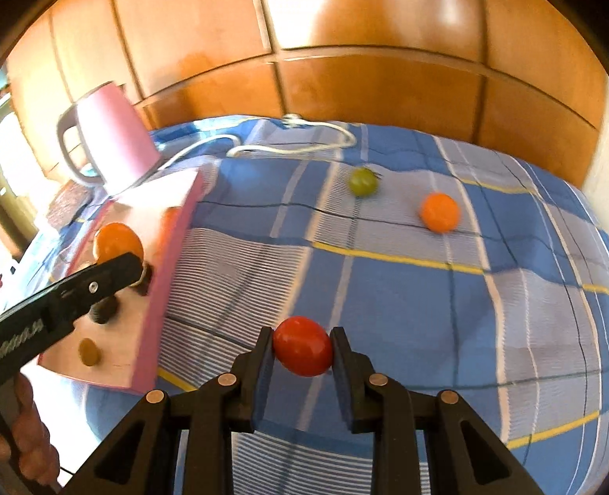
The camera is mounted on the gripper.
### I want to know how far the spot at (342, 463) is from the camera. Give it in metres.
0.097 metres.

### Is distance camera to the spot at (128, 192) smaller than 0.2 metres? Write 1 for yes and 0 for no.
0

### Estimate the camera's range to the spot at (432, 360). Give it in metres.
0.134 metres.

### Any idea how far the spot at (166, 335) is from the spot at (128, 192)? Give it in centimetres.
28.2 centimetres.

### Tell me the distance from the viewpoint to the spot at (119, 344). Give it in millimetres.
163 millimetres.

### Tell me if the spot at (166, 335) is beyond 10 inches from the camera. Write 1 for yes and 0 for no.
0

